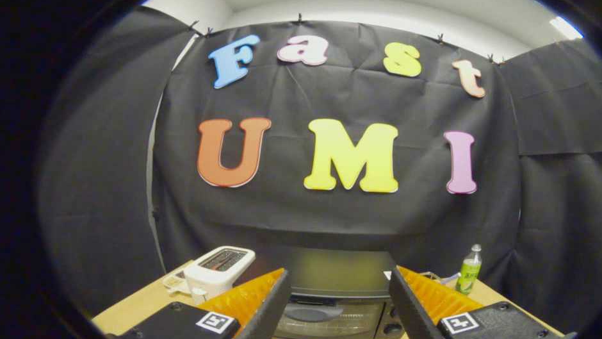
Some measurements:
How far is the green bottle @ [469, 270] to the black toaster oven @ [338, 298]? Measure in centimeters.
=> Roughly 41.8 centimeters in a straight line.
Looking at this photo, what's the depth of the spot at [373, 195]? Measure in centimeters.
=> Maybe 74.2 centimeters.
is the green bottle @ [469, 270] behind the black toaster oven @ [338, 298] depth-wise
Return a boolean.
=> True
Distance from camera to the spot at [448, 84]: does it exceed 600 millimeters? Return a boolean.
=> True
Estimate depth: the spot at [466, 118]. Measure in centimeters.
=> I'd estimate 74.4 centimeters.
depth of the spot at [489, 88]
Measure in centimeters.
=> Somewhere near 73.2 centimeters.
